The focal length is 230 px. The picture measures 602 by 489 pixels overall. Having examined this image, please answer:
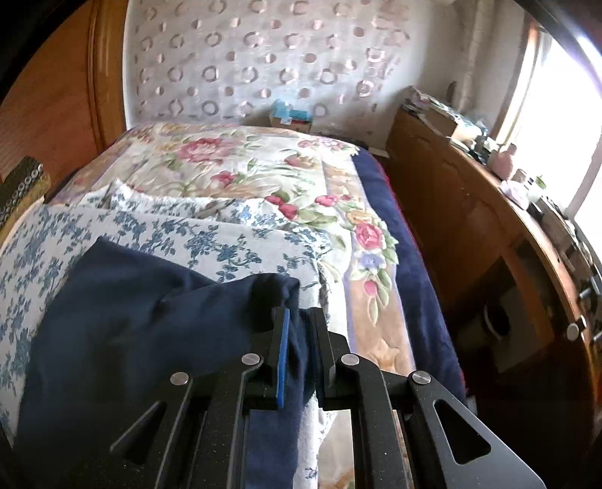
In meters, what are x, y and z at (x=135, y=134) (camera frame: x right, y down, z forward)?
(-0.913, -0.665, 0.914)

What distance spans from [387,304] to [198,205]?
1.933ft

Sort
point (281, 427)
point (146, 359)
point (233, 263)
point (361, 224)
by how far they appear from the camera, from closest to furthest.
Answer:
1. point (281, 427)
2. point (146, 359)
3. point (233, 263)
4. point (361, 224)

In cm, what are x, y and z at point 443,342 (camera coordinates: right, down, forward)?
(34.8, 21.5, 46.1)

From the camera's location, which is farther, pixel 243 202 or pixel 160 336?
pixel 243 202

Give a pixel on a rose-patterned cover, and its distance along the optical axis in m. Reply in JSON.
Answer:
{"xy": [244, 170], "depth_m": 0.828}

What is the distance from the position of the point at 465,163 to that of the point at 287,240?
1.204 m

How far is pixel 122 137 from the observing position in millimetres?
886

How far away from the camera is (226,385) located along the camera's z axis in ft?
0.202

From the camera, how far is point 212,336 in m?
0.144

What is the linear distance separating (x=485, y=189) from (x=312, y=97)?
139.7 cm

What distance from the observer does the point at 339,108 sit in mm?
1569

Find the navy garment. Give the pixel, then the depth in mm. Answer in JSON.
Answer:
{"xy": [131, 320], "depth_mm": 147}

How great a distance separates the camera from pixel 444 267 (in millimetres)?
1070

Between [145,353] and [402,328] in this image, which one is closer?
[145,353]

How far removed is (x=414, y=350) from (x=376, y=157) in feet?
5.583

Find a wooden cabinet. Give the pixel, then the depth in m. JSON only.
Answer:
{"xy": [488, 264], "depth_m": 0.789}

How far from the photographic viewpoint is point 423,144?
1.283 meters

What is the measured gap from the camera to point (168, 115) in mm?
1497

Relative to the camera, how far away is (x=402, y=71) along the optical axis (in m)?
1.288
